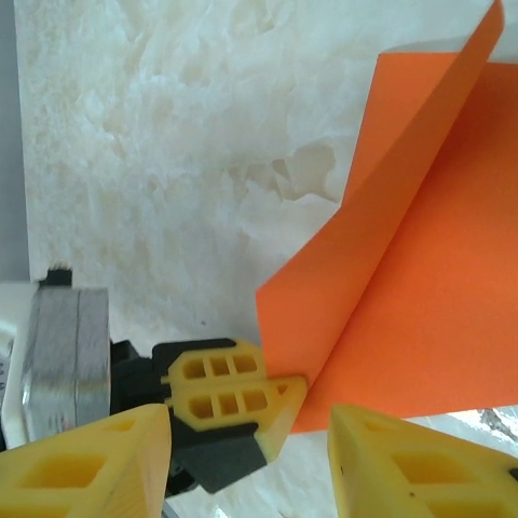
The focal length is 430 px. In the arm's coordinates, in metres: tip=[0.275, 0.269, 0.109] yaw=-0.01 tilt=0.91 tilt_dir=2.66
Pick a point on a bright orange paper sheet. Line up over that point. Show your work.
Bright orange paper sheet: at (435, 299)
Where the gripper would land: (449, 342)
Offset right in the image ≈ -0.005 m
Offset up in the image ≈ 0.016 m
Image right, in the arm's axes = (cos(yaw), sin(yaw)) = (cos(-0.01), sin(-0.01)) = (1.000, -0.010)
Image up, in the arm's axes = (-sin(yaw), cos(yaw)) = (0.010, 1.000)
Move = offset right × image right + offset up × image up = -0.005 × (1.000, -0.010) + 0.016 × (0.010, 1.000) = (-0.005, 0.016) m
Target = tip + move = (0.275, 0.269) + (-0.005, 0.016) = (0.270, 0.285) m
Distance to move = √((-0.005)² + 0.016²) = 0.017 m
Lined up to begin with (within 0.02 m)? 0.017 < 0.02, so yes
